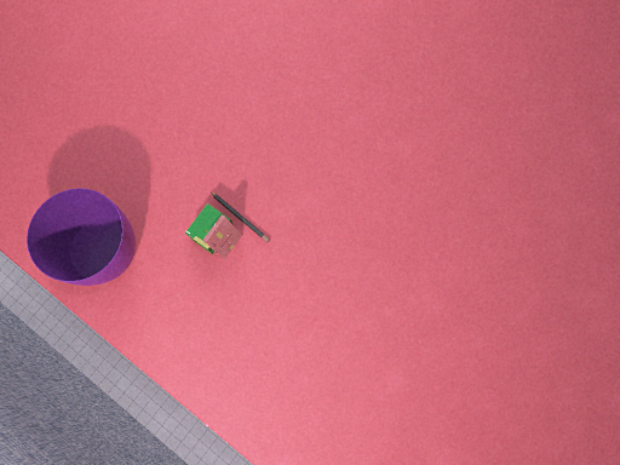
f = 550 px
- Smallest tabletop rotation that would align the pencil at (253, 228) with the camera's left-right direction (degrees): 41
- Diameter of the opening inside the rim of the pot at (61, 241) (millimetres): 133
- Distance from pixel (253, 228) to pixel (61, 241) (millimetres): 298
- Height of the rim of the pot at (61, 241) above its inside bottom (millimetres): 103
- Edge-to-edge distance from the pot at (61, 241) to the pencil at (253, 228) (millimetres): 134
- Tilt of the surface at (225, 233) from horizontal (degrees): 72
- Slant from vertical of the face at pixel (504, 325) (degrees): 90
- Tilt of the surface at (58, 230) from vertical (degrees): 12
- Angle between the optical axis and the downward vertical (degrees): 14
